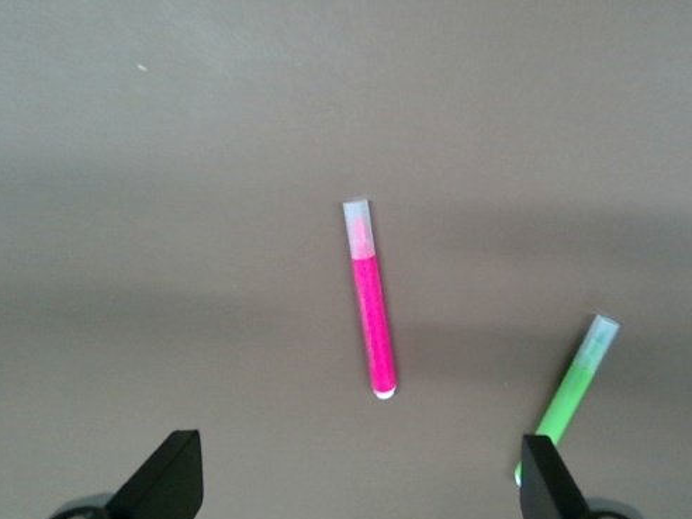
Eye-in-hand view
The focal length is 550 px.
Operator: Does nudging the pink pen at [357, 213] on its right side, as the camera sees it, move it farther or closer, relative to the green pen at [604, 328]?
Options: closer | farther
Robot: farther
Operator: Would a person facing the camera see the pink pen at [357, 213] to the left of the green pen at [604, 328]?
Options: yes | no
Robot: no
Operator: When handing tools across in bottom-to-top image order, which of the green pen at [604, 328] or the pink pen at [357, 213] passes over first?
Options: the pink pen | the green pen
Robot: the green pen
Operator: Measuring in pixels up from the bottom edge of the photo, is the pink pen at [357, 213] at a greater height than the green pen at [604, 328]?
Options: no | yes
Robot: yes
